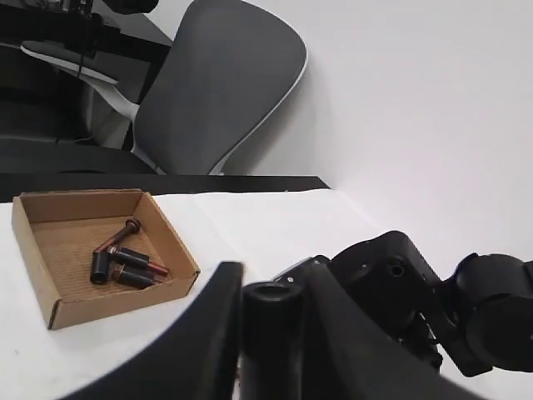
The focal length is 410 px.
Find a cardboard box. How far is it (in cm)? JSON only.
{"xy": [60, 227], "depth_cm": 49.2}
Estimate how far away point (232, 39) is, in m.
1.106
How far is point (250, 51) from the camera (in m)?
1.063
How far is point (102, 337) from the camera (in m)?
0.396
